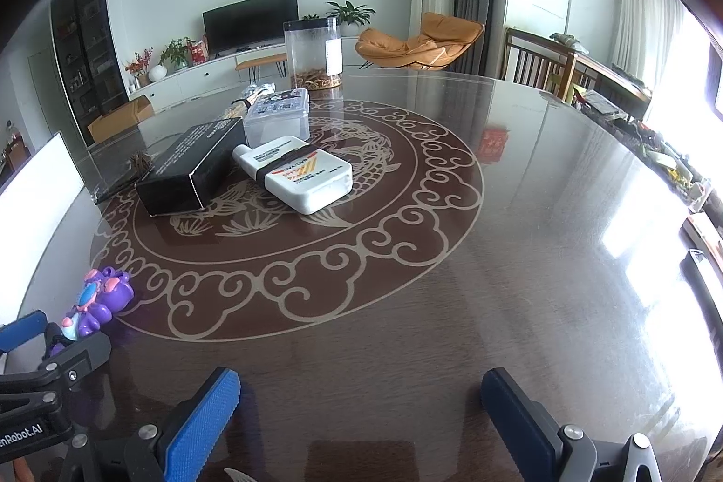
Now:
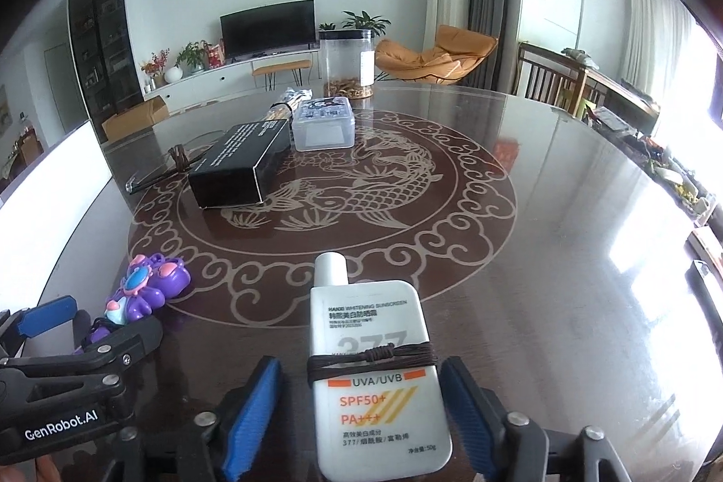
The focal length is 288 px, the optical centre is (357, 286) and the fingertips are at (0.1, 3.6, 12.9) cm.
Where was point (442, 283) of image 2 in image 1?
[380, 289]
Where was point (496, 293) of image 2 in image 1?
[446, 297]
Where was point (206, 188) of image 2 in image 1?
[153, 197]
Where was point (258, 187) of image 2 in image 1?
[197, 193]
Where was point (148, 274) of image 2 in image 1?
[96, 289]
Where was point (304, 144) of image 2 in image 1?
[258, 141]
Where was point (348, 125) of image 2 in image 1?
[301, 117]
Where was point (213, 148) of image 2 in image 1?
[164, 153]
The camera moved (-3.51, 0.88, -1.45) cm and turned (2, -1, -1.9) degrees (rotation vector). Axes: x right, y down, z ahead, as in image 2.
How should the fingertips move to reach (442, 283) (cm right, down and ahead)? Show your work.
In image 1: (380, 289)
Lens distortion: small
With the camera's turn undone = (380, 289) rotated by (-2, 1, 1.9) degrees = (385, 300)
Parallax in x = 385 - 442 = -57 px
Pixels from centre = 385 - 357 = 28 px
Depth = (focal length · move right - pixels from centre · move ahead) / parallax = (288 · (-3.51) - 28 · (-1.45)) / (-57) = (-1010.88 - (-40.6)) / (-57) = -970.28 / (-57) = 17.0 cm
Right of the camera = (x - centre x) · depth / focal length = (442 - 357) · 17.0 / 288 = 5.0 cm
Down from the camera = (y - centre y) · depth / focal length = (283 - 286) · 17.0 / 288 = -0.2 cm
From the fingertips = (right, down, depth) - fingertips = (5.0, -0.2, 17.0) - (0.1, 3.6, 12.9) = (4.9, -3.8, 4.1) cm
Would the fingertips close on that exact spot? no
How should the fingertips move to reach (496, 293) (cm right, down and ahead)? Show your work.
In image 1: (446, 297)
Lens distortion: too large to triangulate
Depth ≈ 16.2 cm
Right of the camera ≈ 8.5 cm
Down from the camera ≈ 0.4 cm
From the fingertips = (right, down, depth) - fingertips = (8.5, 0.4, 16.2) - (0.1, 3.6, 12.9) = (8.4, -3.2, 3.3) cm
Would the fingertips close on that exact spot? no
